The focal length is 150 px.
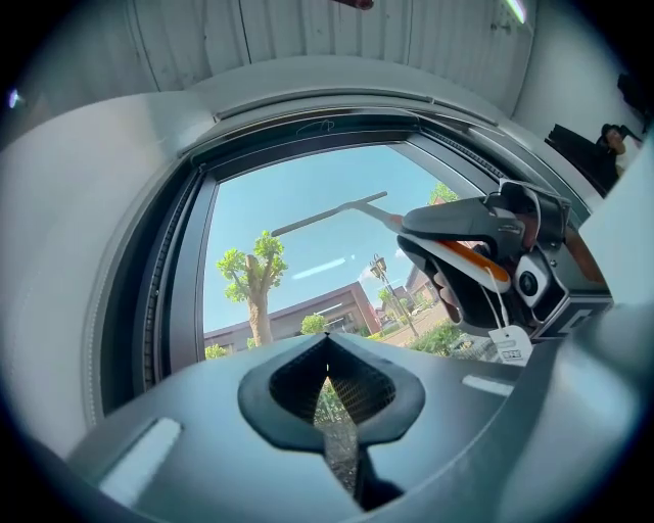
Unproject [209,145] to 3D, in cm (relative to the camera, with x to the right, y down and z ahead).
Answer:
(-30.9, -30.1, 29.6)

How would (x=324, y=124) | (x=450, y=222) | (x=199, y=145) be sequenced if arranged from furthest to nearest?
(x=324, y=124), (x=199, y=145), (x=450, y=222)

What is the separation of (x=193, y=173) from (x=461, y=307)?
0.55 metres

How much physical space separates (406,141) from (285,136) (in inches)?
18.87

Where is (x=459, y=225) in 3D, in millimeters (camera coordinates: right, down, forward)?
(108, -27, 101)

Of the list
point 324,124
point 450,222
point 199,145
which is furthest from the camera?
point 324,124

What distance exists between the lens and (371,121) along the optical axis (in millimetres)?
397

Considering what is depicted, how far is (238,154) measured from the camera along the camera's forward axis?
33.9 centimetres

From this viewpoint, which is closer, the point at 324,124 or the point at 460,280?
the point at 460,280

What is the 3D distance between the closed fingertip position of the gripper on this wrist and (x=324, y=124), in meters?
0.51

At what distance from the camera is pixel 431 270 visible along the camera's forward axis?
13.1 cm

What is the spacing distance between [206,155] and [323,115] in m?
0.35

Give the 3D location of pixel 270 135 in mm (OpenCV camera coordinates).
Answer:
(-154, -340, 345)

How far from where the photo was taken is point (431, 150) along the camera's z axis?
0.41 meters

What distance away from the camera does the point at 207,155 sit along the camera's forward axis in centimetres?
31.7

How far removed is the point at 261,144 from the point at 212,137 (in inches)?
5.17

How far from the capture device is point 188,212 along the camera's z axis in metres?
0.24

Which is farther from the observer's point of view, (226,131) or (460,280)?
(226,131)

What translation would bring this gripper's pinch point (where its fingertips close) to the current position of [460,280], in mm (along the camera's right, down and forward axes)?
(106, -34, -4)

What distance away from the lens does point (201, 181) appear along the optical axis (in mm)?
309

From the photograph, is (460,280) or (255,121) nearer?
(460,280)

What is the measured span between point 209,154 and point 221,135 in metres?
0.07

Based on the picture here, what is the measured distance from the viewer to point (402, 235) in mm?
139

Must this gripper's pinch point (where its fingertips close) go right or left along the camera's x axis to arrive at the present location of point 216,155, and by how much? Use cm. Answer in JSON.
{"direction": "left", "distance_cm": 31.2}

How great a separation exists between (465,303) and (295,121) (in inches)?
20.70

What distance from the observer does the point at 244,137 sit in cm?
32.8
